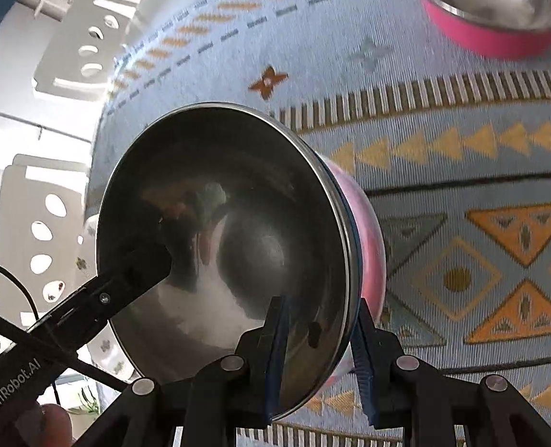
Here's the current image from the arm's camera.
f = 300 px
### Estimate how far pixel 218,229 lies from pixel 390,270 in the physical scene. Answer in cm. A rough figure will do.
Roughly 12 centimetres in a straight line.

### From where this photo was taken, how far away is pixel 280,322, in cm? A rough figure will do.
Depth: 10 centimetres.

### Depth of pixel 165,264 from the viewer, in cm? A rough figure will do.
Pixel 165,264 sits about 13 centimetres away.

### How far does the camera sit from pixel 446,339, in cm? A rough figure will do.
It's about 16 centimetres away.

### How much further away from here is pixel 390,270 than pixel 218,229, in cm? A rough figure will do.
I'd say 3 centimetres.

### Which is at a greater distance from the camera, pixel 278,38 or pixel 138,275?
pixel 278,38

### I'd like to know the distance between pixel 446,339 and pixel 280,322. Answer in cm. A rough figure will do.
14 centimetres

